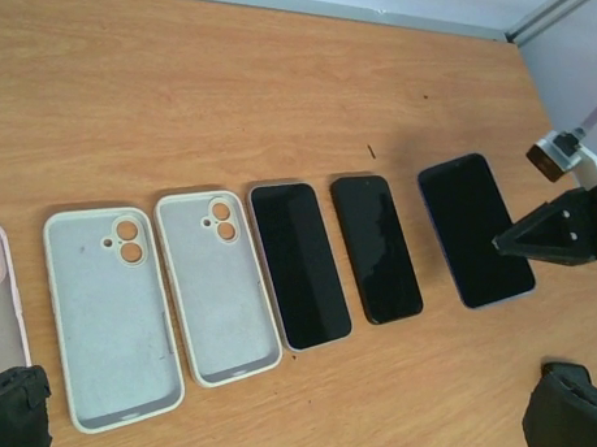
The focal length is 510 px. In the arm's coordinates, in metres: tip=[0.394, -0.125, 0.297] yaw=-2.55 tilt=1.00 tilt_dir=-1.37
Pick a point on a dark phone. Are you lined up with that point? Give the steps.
Dark phone: pixel (286, 213)
Spot straight below the gripper: (60, 436)
Error right in the image: about 0.154 m
Error up in the image: about 0.189 m
Image right, in the arm's axes = (cos(yaw), sin(yaw)) = (cos(-2.55), sin(-2.55)) = (-0.830, -0.558)
Image up, in the arm's axes = (-sin(yaw), cos(yaw)) = (0.558, -0.830)
Move = error right * image right + error up * image up = 0.154 * (-0.830, -0.558) + 0.189 * (0.558, -0.830) = (-0.022, -0.243) m
New position = tip + move = (0.394, -0.125) + (-0.022, -0.243) = (0.372, -0.368) m
Distance to move = sqrt((-0.022)^2 + (-0.243)^2) = 0.244 m
Lined up (within 0.02 m)? 0.244 >= 0.02, so no
